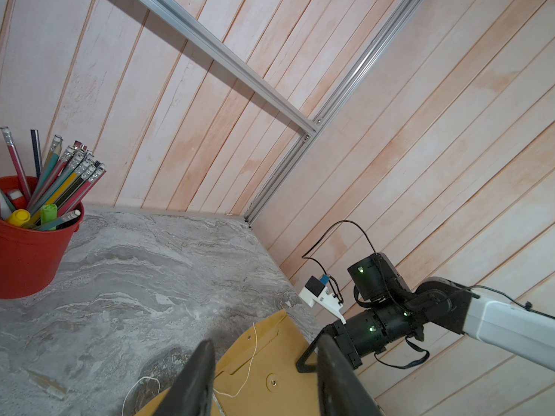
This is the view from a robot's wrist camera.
[request] need to line the fingers up with the red pencil cup at (14, 258), which way, left or right?
[reply] left
[request] Approach-axis distance from fingertips to the red pencil cup at (14, 258), please. In cm, please.
[reply] 16.7
